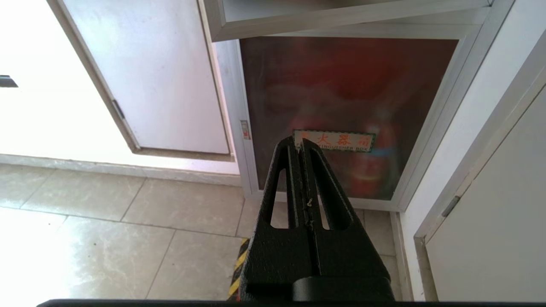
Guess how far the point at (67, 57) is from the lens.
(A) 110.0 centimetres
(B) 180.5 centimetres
(A) 110.0 centimetres
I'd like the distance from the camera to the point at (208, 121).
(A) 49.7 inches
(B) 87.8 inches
(A) 49.7 inches
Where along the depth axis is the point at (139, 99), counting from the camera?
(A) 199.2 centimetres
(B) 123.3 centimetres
(B) 123.3 centimetres
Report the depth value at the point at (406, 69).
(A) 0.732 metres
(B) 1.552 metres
(A) 0.732 metres
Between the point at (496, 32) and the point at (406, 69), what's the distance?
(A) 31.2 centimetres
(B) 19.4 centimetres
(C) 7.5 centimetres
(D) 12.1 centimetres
(B) 19.4 centimetres
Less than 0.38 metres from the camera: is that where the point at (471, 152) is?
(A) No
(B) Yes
(A) No
